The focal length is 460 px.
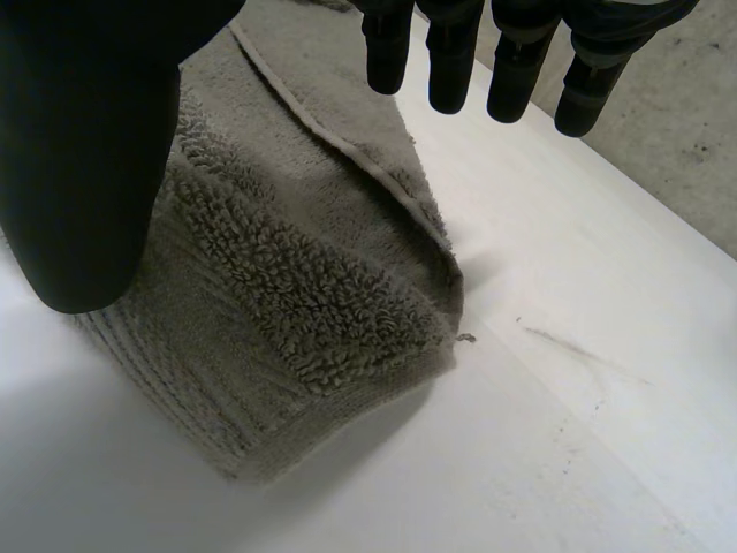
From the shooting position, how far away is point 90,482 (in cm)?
10.6

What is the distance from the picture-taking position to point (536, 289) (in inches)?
9.56

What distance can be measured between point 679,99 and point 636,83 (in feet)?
0.184

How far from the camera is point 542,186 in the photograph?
1.235 feet

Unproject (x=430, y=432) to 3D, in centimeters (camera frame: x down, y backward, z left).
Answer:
(5.1, -14.3, -2.1)

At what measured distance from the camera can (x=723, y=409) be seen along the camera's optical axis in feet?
0.816

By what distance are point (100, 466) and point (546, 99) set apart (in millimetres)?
712

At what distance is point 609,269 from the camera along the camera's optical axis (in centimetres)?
31.4

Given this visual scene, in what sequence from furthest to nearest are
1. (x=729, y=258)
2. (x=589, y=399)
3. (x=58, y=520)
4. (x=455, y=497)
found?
(x=729, y=258), (x=589, y=399), (x=455, y=497), (x=58, y=520)

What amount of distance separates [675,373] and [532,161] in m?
0.229

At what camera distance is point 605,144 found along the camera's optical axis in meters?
0.630

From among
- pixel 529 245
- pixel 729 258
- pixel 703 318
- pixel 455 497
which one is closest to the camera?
pixel 455 497

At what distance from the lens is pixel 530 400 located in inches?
6.97

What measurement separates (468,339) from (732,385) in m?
0.210

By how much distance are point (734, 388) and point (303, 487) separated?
288mm

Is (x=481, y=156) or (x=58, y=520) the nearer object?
(x=58, y=520)

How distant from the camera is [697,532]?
0.168m

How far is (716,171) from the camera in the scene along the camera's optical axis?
561 millimetres

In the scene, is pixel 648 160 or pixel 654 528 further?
pixel 648 160

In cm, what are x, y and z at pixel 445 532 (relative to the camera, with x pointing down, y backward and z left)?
(7.0, -12.2, -2.2)

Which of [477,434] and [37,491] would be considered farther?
[477,434]

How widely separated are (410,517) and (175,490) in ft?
0.199

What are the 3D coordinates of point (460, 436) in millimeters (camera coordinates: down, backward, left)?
(54, -148, -31)
